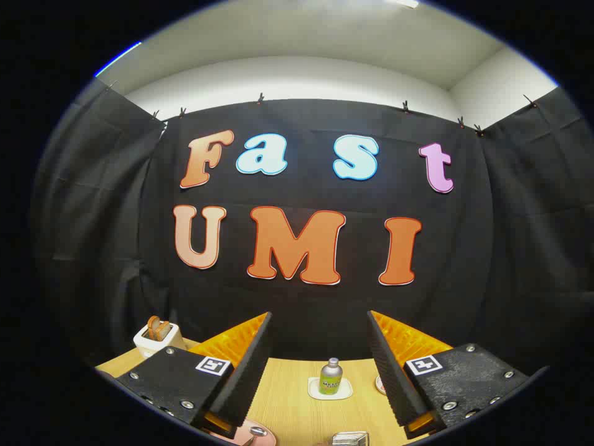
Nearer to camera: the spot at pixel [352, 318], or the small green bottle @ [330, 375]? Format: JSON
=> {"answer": "small green bottle @ [330, 375]"}
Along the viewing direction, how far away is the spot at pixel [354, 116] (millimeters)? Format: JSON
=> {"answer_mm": 795}
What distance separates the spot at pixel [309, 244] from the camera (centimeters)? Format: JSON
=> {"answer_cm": 73.9}
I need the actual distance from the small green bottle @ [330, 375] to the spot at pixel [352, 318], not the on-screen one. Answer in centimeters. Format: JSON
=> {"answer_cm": 35.1}
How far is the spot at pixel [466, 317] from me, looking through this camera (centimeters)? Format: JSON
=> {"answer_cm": 61.4}
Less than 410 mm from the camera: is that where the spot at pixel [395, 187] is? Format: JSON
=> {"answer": false}
